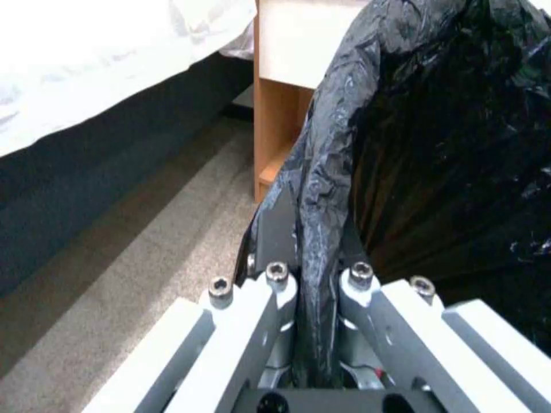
Is point column 276, row 125 nearer to the camera than point column 14, row 61, or the other way round?
Point column 14, row 61
If you stretched a string from point column 14, row 61 straight to point column 276, row 125, how long would it be?
61 cm
What's the camera-distance offset of point column 238, row 117 beyond point column 128, row 156?
71 cm
In this picture, how far from the camera is point column 70, row 339?
53 cm
Compute the depth of point column 231, row 119 in camera coordinates.
120 cm
